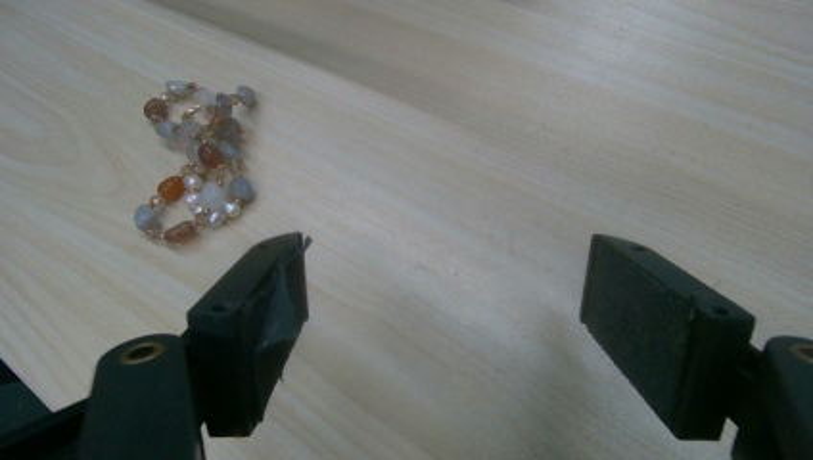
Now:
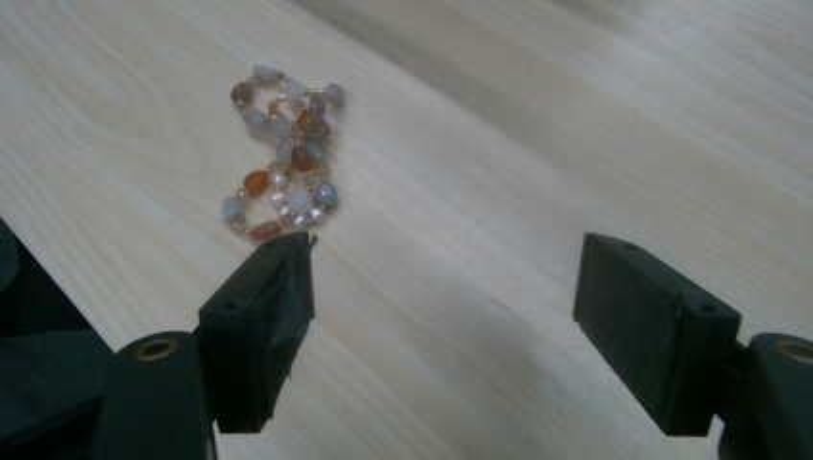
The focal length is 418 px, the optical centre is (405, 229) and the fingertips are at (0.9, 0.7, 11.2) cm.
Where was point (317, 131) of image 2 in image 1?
[227, 130]
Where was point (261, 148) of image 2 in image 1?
[178, 157]
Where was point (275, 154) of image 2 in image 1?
[187, 158]
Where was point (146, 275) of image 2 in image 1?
[58, 295]
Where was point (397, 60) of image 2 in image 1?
[308, 60]
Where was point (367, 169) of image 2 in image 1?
[282, 161]
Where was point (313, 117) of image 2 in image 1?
[221, 116]
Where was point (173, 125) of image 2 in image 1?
[89, 148]
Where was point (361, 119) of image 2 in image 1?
[275, 117]
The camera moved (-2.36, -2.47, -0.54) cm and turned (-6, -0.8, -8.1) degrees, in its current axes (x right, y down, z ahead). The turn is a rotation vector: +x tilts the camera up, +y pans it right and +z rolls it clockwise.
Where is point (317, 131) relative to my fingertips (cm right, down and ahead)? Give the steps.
In image 1: (227, 130)
Lens distortion: small
With the camera's turn undone = (227, 130) rotated by (6, 0.8, 8.1) degrees = (247, 59)
Shift in y = 59 - 131 = -72 px
Pixels from centre = 59 - 229 = -170 px
Depth = (focal length × move down - pixels from centre × move ahead) / shift = (418 × (-2.47) - (-170) × (-0.54)) / (-72) = (-1032.46 - 91.8) / (-72) = -1124.26 / (-72) = 15.6 cm
Right of the camera = (x - centre x) × depth / focal length = (317 - 405) × 15.6 / 418 = -3.3 cm
Down from the camera = (y - centre y) × depth / focal length = (131 - 229) × 15.6 / 418 = -3.7 cm
Offset = (right, down, depth) - fingertips = (-3.3, -3.7, 15.6) - (0.9, 0.7, 11.2) = (-4.2, -4.4, 4.4) cm
If I closed now, would that point be between the fingertips? no
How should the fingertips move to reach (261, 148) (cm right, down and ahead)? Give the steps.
In image 1: (178, 157)
Lens distortion: small
With the camera's turn undone = (178, 157) rotated by (6, 0.8, 8.1) degrees = (195, 80)
Shift in y = 80 - 148 = -68 px
Pixels from centre = 80 - 229 = -149 px
Depth = (focal length × move down - pixels from centre × move ahead) / shift = (418 × (-2.47) - (-149) × (-0.54)) / (-68) = (-1032.46 - 80.46) / (-68) = -1112.92 / (-68) = 16.4 cm
Right of the camera = (x - centre x) × depth / focal length = (261 - 405) × 16.4 / 418 = -5.6 cm
Down from the camera = (y - centre y) × depth / focal length = (148 - 229) × 16.4 / 418 = -3.2 cm
Offset = (right, down, depth) - fingertips = (-5.6, -3.2, 16.4) - (0.9, 0.7, 11.2) = (-6.5, -3.9, 5.2) cm
If I closed now, would that point be between the fingertips? no
